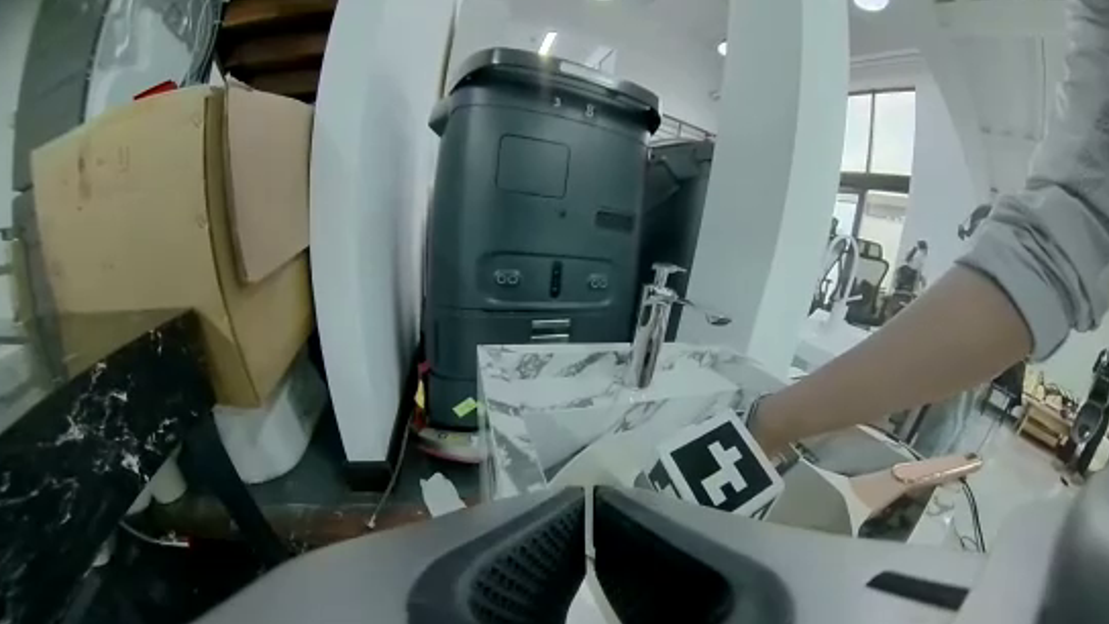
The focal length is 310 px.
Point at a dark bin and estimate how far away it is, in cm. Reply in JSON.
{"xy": [539, 229], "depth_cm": 69.9}
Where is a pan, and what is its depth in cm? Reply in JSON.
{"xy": [834, 508], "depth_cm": 25.2}
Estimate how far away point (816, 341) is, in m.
0.76
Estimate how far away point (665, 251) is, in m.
1.11
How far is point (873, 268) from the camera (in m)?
2.47
